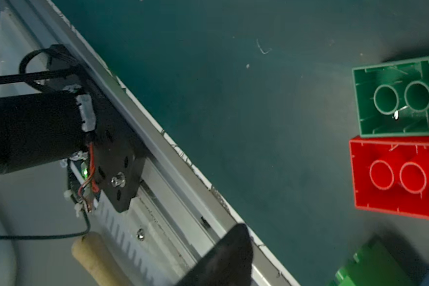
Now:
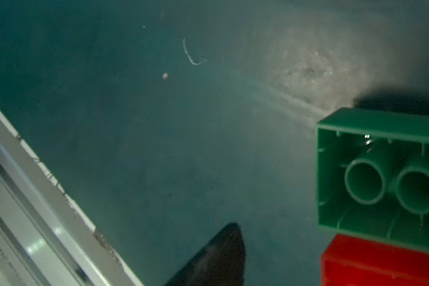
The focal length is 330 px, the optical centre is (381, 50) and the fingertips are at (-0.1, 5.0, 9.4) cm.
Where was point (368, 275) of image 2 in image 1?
[378, 147]
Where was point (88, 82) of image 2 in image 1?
[202, 82]
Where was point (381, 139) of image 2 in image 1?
[392, 67]
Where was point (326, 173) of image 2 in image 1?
[362, 99]
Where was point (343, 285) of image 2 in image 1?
[363, 158]
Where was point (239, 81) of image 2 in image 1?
[294, 59]
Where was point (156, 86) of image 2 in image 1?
[243, 74]
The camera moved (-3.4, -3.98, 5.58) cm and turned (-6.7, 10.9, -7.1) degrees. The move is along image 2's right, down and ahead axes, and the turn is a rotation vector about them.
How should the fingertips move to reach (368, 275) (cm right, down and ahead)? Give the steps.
Match in image 1: (378, 147)
Lens distortion: small
Without the rotation = (378, 147) rotated by (6.7, -10.9, 7.1) degrees = (306, 103)
Parallax in y = 103 - 275 = -172 px
Pixels from centre = 103 - 50 = 53 px
Depth = (focal length * move down - pixels from centre * move ahead) / parallax = (330 * (-3.98) - 53 * 5.58) / (-172) = (-1313.4 - 295.74) / (-172) = -1609.14 / (-172) = 9.4 cm
Right of the camera ≈ -0.4 cm
Down from the camera ≈ 6.0 cm
From the fingertips = (right, down, depth) - fingertips = (-0.4, 6.0, 9.4) - (-0.1, 5.0, 9.4) = (-0.3, 1.0, 0.0) cm
Between the fingers? yes
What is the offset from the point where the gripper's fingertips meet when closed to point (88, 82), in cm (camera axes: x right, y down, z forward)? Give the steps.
Match in image 1: (202, 82)
Lens distortion: small
Without the rotation = (202, 82) rotated by (6.7, -10.9, 7.1) degrees = (110, 15)
Parallax in y = 15 - 82 = -67 px
Pixels from centre = 15 - 50 = -35 px
Depth = (focal length * move down - pixels from centre * move ahead) / parallax = (330 * (-3.98) - (-35) * 5.58) / (-67) = (-1313.4 - (-195.3)) / (-67) = -1118.1 / (-67) = 16.7 cm
Right of the camera = (x - centre x) * depth / focal length = (88 - 381) * 16.7 / 330 = -14.8 cm
Down from the camera = (y - centre y) * depth / focal length = (82 - 50) * 16.7 / 330 = 1.6 cm
From the fingertips = (right, down, depth) - fingertips = (-14.8, 1.6, 16.7) - (-0.1, 5.0, 9.4) = (-14.7, -3.4, 7.3) cm
Between the fingers? no
